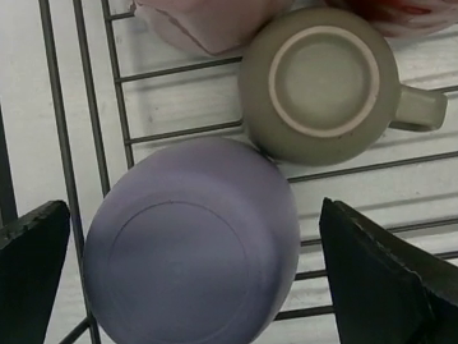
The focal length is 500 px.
1. Provide the 3D position vector of the small olive-beige cup in the camera's frame, axes x right, y down, z forward, in inches.
1.5, -0.9, 7.1
2. With the camera at the origin and axes x right, y down, z forward, what are the coordinates of the lavender tumbler in inches?
-0.2, 0.9, 5.1
